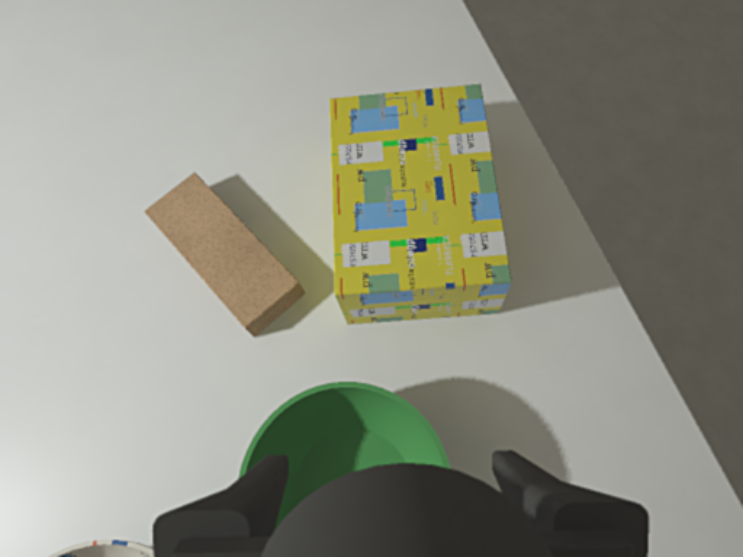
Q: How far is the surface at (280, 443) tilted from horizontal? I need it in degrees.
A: 66
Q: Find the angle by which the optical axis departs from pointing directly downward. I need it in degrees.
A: 22
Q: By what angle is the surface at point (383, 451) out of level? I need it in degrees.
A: 0
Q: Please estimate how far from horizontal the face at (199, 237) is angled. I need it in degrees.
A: 0
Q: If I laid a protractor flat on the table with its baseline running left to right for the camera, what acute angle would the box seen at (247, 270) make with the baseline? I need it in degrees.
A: 47
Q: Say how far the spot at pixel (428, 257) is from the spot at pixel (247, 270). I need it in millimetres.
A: 152
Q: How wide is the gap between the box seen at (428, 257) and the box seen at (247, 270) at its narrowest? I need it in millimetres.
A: 34
